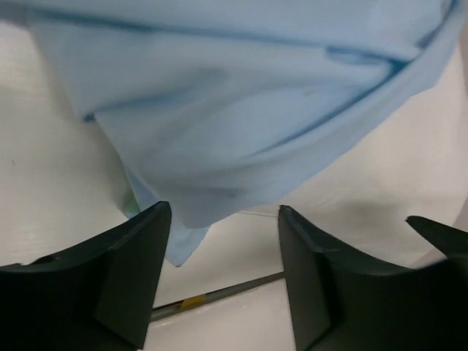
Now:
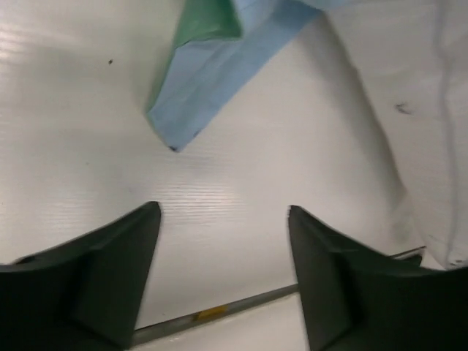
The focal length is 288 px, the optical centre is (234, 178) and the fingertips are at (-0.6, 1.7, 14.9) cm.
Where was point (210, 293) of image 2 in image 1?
[191, 283]
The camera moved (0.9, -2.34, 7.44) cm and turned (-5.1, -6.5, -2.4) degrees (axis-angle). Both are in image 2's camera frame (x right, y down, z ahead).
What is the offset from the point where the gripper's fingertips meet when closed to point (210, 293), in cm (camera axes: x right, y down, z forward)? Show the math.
Match in image 1: (191, 283)
Lens distortion: small
With the camera's turn undone = (191, 283) rotated by (5.1, 6.5, 2.4) degrees = (221, 253)
Parallax in y = 253 - 293 = -40 px
Pixels from centre = 253 - 178 = 75 px
Depth = (focal length * move down - pixels from centre * move ahead) / parallax = (288 * (-2.34) - 75 * 7.44) / (-40) = (-673.92 - 558) / (-40) = -1231.92 / (-40) = 30.8 cm
Right of the camera = (x - centre x) * depth / focal length = (210 - 234) * 30.8 / 288 = -2.6 cm
Down from the camera = (y - centre y) * depth / focal length = (293 - 178) * 30.8 / 288 = 12.3 cm
Offset = (right, down, depth) - fingertips = (-2.6, 12.3, 30.8) - (-0.6, 1.7, 14.9) = (-2.0, 10.6, 15.9) cm
Between the fingers? no
